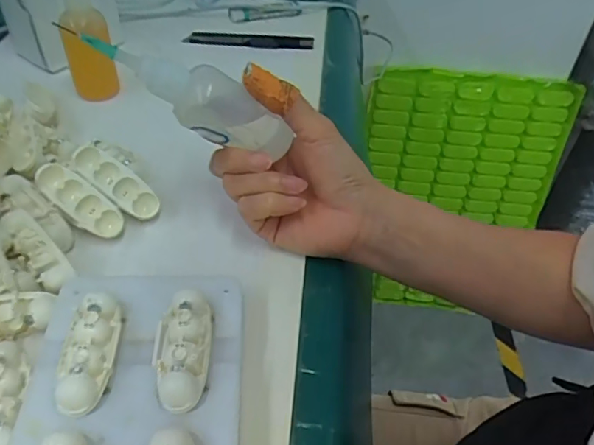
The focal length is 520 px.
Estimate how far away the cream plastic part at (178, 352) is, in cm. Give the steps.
Opposite edges: (189, 289), (173, 413)
True span across the line of sight ≈ 6.1 cm
Span in pixels = sqrt((189 - 173)^2 + (413 - 289)^2) = 125 px
Depth = focal length * true span / span in pixels = 520 * 6.1 / 125 = 25.4 cm
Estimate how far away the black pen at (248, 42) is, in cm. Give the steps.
Opposite edges: (184, 38), (313, 44)
True span across the line of sight ≈ 12.8 cm
Span in pixels = sqrt((313 - 184)^2 + (44 - 38)^2) = 129 px
Depth = focal length * true span / span in pixels = 520 * 12.8 / 129 = 51.6 cm
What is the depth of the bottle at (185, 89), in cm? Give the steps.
Opposite edges: (63, 26), (274, 161)
True span across the line of sight ≈ 14.0 cm
Span in pixels = sqrt((274 - 63)^2 + (161 - 26)^2) = 250 px
Depth = focal length * true span / span in pixels = 520 * 14.0 / 250 = 29.1 cm
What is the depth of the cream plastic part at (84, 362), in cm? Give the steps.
Opposite edges: (105, 293), (72, 416)
True span across the line of sight ≈ 6.2 cm
Span in pixels = sqrt((105 - 72)^2 + (416 - 293)^2) = 127 px
Depth = focal length * true span / span in pixels = 520 * 6.2 / 127 = 25.4 cm
